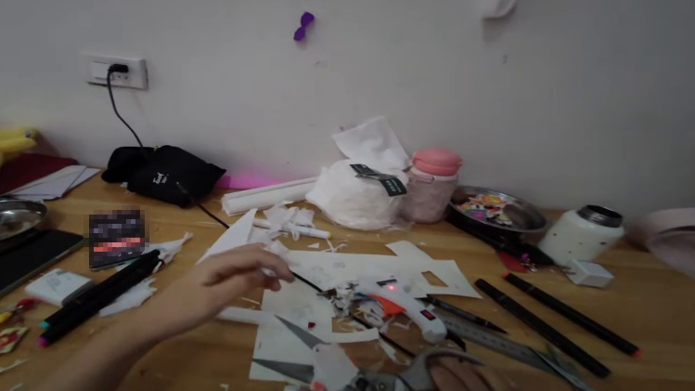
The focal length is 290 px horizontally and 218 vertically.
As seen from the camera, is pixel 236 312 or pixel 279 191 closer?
pixel 236 312

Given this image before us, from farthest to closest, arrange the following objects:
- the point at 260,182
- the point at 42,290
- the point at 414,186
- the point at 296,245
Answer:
the point at 260,182 → the point at 414,186 → the point at 296,245 → the point at 42,290

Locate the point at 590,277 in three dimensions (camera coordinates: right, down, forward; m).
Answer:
(0.355, 0.155, 0.530)

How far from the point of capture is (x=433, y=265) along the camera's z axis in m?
0.505

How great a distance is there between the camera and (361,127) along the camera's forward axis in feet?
1.902

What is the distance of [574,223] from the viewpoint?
0.539m

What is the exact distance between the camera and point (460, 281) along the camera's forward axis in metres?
0.482

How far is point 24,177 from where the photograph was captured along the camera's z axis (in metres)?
0.493

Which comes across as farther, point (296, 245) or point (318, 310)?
point (296, 245)

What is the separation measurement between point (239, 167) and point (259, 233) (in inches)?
9.43

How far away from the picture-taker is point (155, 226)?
45.2 centimetres

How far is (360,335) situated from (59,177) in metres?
0.670

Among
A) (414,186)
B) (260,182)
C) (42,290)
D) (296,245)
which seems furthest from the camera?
(260,182)

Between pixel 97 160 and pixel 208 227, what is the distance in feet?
1.202

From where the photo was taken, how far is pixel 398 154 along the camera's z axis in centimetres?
61.1

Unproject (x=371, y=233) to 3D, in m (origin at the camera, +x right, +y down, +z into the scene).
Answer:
(0.038, 0.086, 0.544)

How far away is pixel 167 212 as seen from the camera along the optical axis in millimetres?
492

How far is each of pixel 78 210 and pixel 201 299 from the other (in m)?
0.435

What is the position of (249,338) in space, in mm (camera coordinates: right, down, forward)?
(-107, 201, 331)

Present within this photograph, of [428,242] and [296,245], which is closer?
[296,245]

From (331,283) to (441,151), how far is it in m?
0.335

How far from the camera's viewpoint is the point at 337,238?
0.520 m

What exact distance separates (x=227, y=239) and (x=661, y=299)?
2.142 ft
